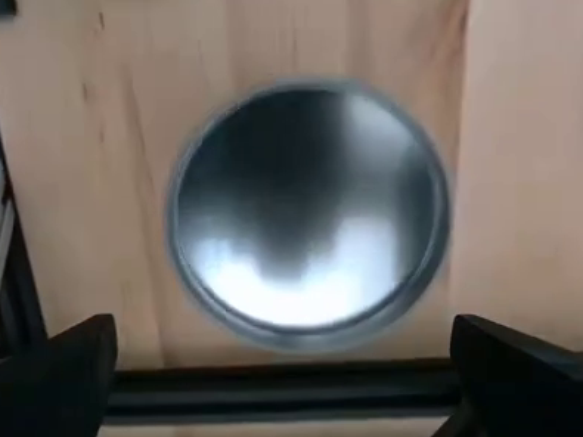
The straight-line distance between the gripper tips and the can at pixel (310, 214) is 3.9 inches.
